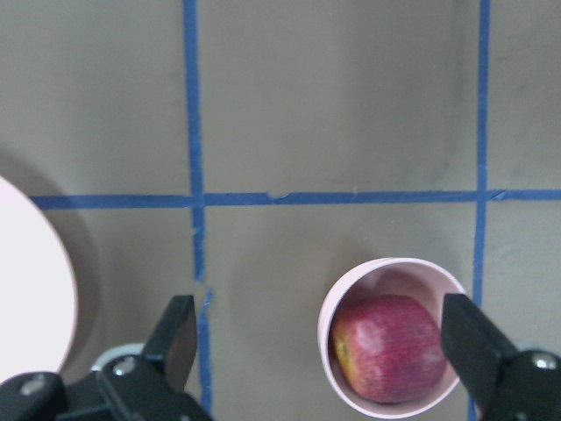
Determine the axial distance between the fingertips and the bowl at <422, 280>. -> 6.1 inches.
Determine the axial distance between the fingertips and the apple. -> 4.3 inches.
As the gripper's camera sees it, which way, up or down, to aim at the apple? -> Down.
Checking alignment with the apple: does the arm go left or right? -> Right.
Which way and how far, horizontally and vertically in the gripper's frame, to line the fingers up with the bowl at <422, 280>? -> Right: 3.5 inches, down: 1.9 inches.
